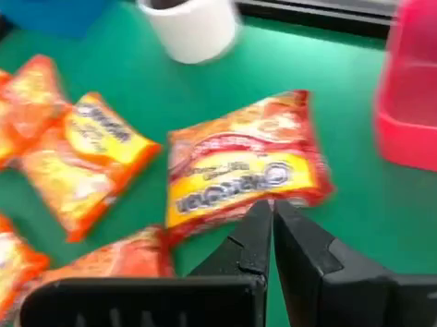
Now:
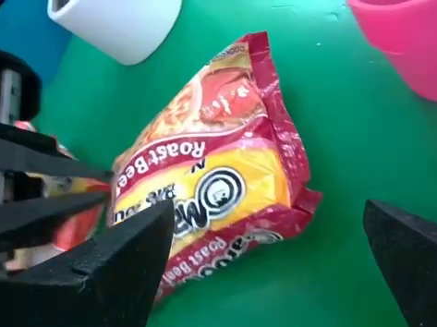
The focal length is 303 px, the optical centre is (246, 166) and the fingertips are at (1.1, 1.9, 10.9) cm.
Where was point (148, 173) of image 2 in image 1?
[222, 150]
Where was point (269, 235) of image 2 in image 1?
[301, 201]
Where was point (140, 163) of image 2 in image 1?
[214, 142]
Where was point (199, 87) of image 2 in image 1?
[262, 108]
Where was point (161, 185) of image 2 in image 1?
[234, 160]
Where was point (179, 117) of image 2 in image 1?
[247, 123]
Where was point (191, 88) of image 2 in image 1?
[258, 107]
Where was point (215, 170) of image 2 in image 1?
[276, 161]
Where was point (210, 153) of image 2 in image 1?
[269, 151]
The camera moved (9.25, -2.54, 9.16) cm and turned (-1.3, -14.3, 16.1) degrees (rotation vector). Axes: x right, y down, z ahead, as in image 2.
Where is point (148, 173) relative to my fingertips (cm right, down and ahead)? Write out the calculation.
In image 1: (222, 150)
Lens distortion: small
Without the rotation = (222, 150) rotated by (1.3, 14.3, -16.1) degrees = (293, 140)
Parallax in x = 293 - 148 = 145 px
Pixels from centre = 293 - 246 = 47 px
Depth = (focal length * move right - pixels from centre * move ahead) / parallax = (303 * 9.25 - 47 * 9.16) / 145 = (2802.75 - 430.52) / 145 = 2372.23 / 145 = 16.4 cm
Right of the camera = (x - centre x) * depth / focal length = (148 - 246) * 16.4 / 303 = -5.3 cm
Down from the camera = (y - centre y) * depth / focal length = (173 - 166) * 16.4 / 303 = 0.4 cm
Offset = (right, down, depth) - fingertips = (-5.3, 0.4, 16.4) - (1.1, 1.9, 10.9) = (-6.4, -1.5, 5.5) cm
If I closed now, would that point be between the fingertips? no
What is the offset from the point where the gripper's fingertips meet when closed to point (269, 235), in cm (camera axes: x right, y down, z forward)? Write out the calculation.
In image 1: (301, 201)
Lens distortion: small
Without the rotation = (301, 201) rotated by (1.3, 14.3, -16.1) degrees = (391, 168)
Parallax in x = 391 - 269 = 122 px
Pixels from centre = 391 - 246 = 145 px
Depth = (focal length * move right - pixels from centre * move ahead) / parallax = (303 * 9.25 - 145 * 9.16) / 122 = (2802.75 - 1328.2) / 122 = 1474.55 / 122 = 12.1 cm
Right of the camera = (x - centre x) * depth / focal length = (269 - 246) * 12.1 / 303 = 0.9 cm
Down from the camera = (y - centre y) * depth / focal length = (235 - 166) * 12.1 / 303 = 2.8 cm
Offset = (right, down, depth) - fingertips = (0.9, 2.8, 12.1) - (1.1, 1.9, 10.9) = (-0.2, 0.9, 1.2) cm
If I closed now, would that point be between the fingertips? maybe
